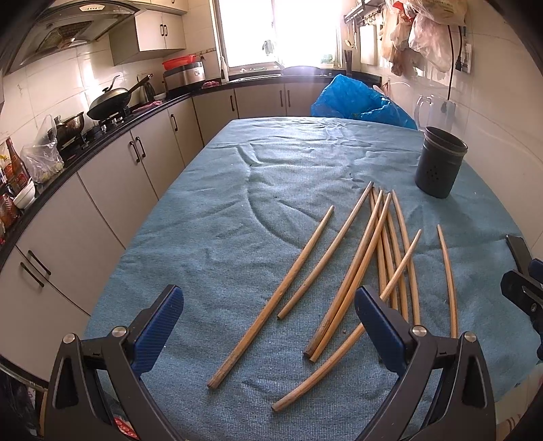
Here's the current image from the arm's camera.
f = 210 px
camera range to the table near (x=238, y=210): 271 mm
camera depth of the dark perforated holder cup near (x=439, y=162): 228 mm
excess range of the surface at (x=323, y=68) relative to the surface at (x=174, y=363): 1336 mm
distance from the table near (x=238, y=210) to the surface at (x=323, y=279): 143 mm
